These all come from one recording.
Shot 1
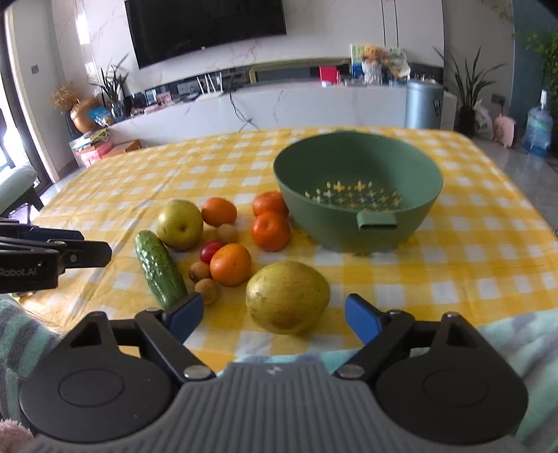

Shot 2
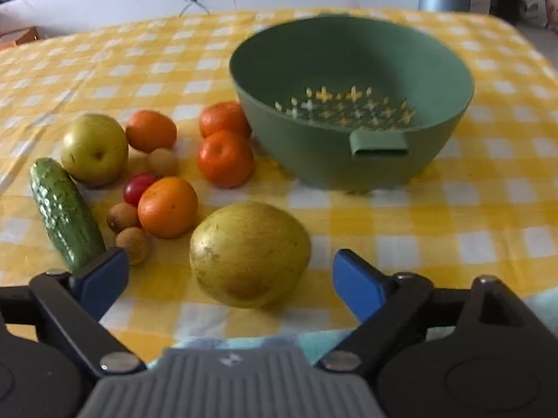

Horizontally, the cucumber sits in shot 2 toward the left.
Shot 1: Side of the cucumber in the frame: left.
